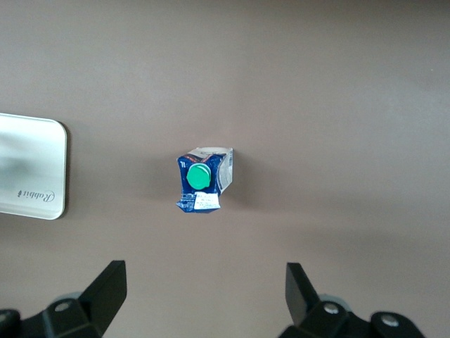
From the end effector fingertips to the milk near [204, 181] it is 209 millimetres.
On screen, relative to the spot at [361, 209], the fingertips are lower.
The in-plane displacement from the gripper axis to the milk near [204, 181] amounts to 18 millimetres to the left and 21 millimetres up.
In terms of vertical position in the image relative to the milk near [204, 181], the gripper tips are further down.
